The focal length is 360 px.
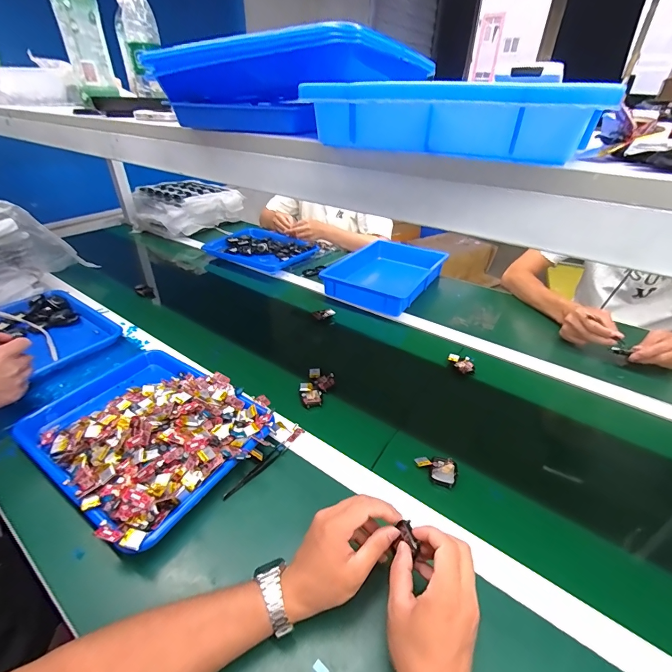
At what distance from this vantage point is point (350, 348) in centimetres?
144.6

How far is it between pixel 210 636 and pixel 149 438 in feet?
0.810

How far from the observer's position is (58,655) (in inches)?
11.75

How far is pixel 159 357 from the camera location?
69.0 centimetres

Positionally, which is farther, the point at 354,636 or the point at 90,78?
the point at 90,78

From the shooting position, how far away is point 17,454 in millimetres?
546

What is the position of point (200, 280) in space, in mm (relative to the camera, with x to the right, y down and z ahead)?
(-709, -293, 1867)

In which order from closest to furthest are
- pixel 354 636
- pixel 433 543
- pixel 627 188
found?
pixel 627 188
pixel 433 543
pixel 354 636

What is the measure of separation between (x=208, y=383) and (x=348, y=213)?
0.876 metres

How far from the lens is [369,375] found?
145.6 cm

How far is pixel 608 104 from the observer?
20.5cm

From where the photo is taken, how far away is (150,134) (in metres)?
0.451

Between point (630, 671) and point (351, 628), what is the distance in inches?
10.41

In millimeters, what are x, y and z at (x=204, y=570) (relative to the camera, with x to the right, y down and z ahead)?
(-150, 269, 407)

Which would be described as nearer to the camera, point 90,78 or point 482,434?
point 90,78

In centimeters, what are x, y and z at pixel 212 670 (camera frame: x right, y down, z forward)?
(-11.1, 30.2, 32.1)

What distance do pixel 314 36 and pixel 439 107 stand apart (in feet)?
0.425

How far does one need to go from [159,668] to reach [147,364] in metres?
0.489

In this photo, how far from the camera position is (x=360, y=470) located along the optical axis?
51.3cm

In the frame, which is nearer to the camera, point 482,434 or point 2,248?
point 2,248

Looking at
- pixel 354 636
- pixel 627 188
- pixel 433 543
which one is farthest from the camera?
pixel 354 636

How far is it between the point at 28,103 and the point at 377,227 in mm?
930

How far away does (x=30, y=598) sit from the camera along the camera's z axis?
0.539 metres
